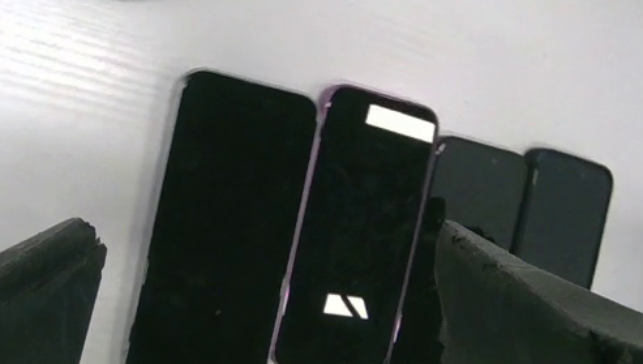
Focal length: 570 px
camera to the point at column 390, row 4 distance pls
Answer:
29.9 centimetres
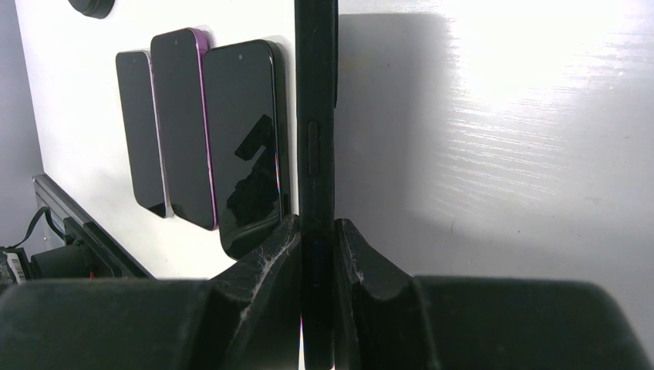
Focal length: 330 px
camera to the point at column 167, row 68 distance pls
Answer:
24.9 centimetres
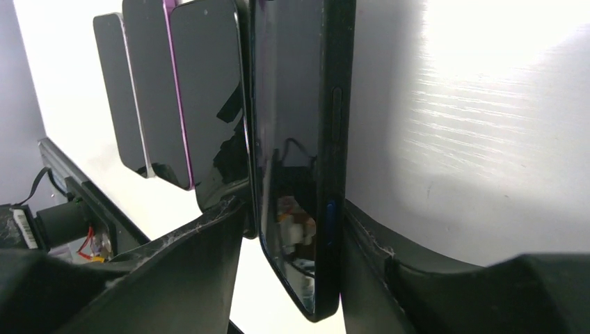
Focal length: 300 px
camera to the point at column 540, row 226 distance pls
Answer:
10.0 centimetres
